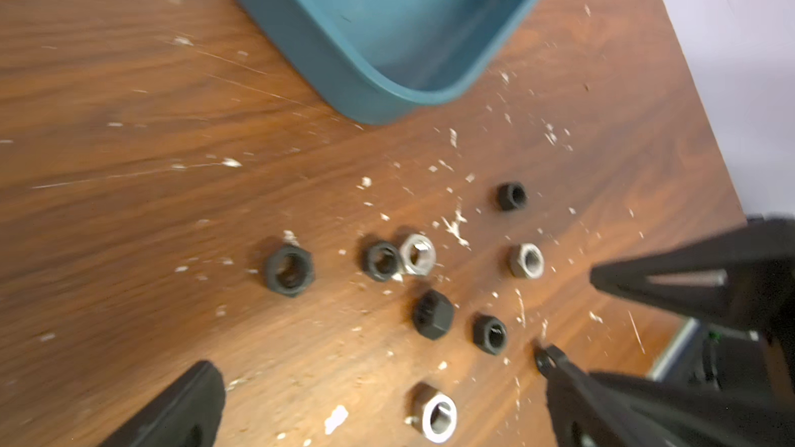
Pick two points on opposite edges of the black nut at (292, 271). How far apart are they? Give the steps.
True size ~ 2.6 cm
Edges: (266, 261), (313, 279)
Size in pixels = sqrt((313 - 266)**2 + (279 - 261)**2) = 50 px
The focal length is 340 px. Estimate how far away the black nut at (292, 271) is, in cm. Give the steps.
Distance from the camera = focal length * true size / size in pixels = 340 * 2.6 / 50 = 17.7 cm
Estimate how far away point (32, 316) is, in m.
0.137
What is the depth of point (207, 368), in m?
0.089
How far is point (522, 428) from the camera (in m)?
0.239
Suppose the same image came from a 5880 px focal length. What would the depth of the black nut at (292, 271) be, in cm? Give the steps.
Distance from the camera = focal length * true size / size in pixels = 5880 * 2.6 / 50 = 305.8 cm
